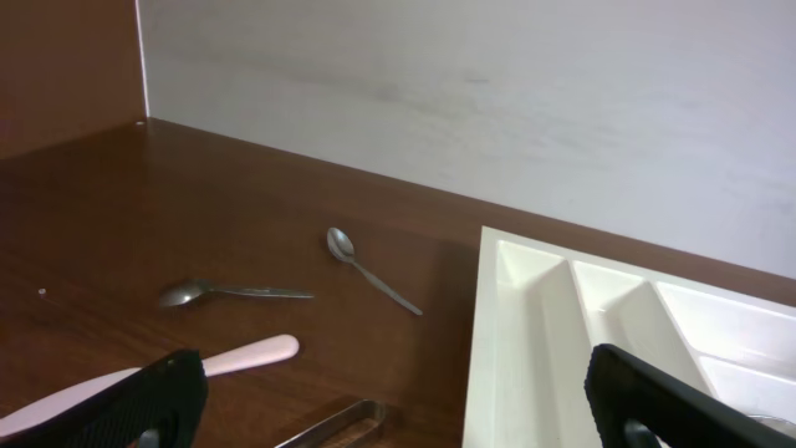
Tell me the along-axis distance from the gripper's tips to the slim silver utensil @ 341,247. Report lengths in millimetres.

Approx. 312 millimeters.

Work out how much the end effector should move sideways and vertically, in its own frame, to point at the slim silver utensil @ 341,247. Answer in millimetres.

63 millimeters left / 142 millimeters down.

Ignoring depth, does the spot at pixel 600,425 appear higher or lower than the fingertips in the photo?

Lower.

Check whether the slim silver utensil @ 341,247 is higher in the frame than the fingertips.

Yes.

